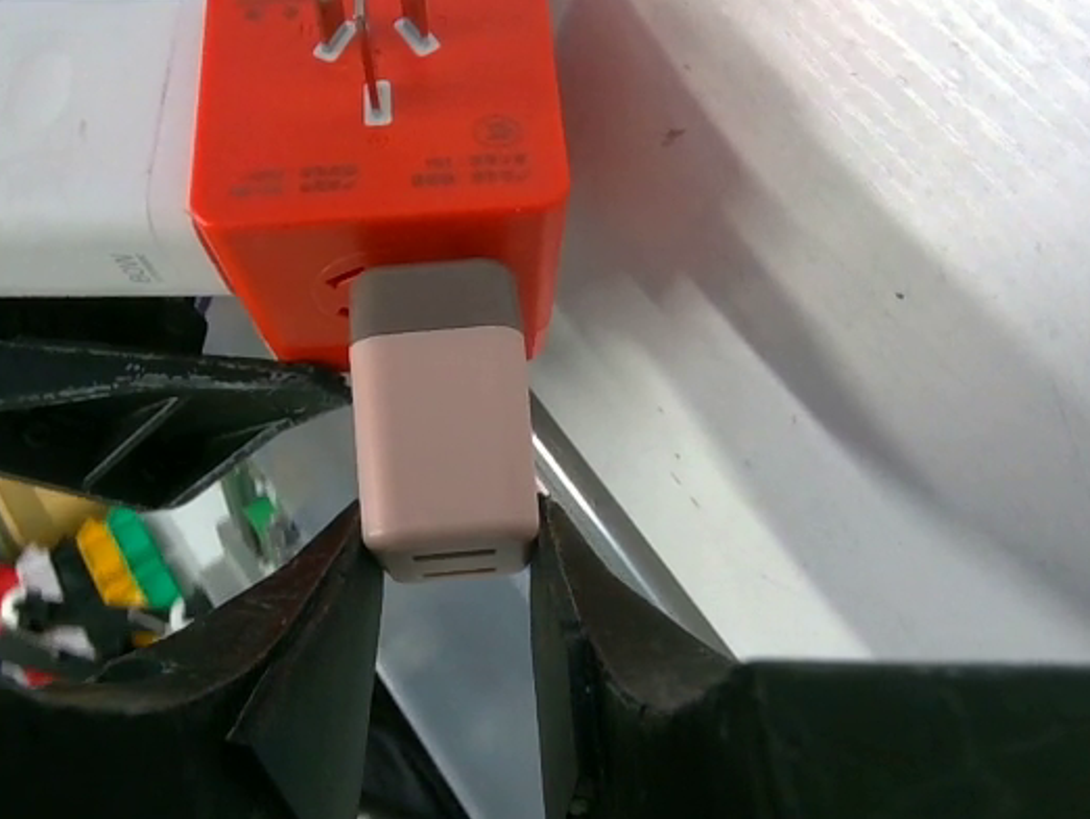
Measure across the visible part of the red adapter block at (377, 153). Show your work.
True size ≈ 5.7 cm
Edge pixels: (192, 166), (563, 142)
Apparent size = √((563 − 192)² + (166 − 142)²) = 372 px
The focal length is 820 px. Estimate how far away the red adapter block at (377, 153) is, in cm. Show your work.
Depth = focal length × true size ÷ apparent size = 820 × 5.7 ÷ 372 = 12.6 cm
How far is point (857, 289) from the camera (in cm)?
13.6
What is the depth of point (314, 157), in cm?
12.7
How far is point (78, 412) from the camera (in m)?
0.196
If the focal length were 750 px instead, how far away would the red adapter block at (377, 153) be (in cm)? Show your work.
Depth = focal length × true size ÷ apparent size = 750 × 5.7 ÷ 372 = 11.5 cm
